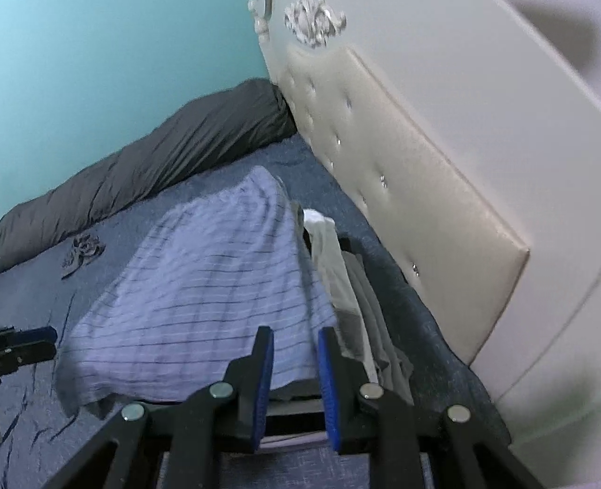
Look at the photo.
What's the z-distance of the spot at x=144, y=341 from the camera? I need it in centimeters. 17.7
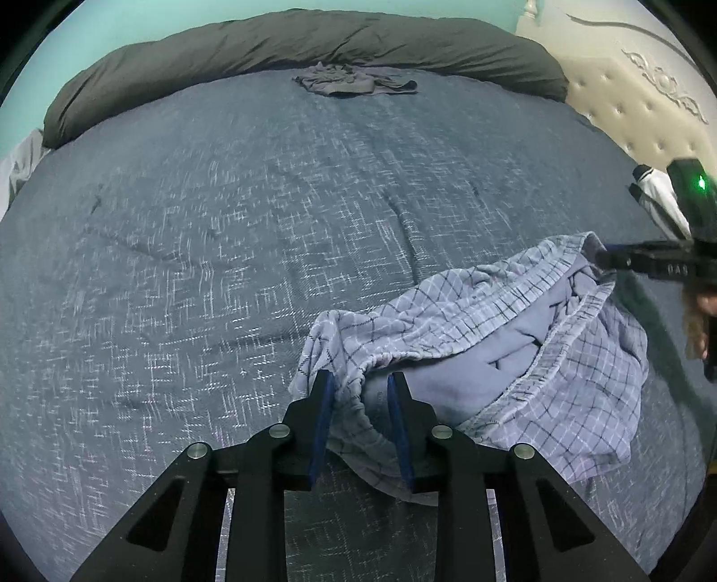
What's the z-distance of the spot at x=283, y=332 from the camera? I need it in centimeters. 16.4
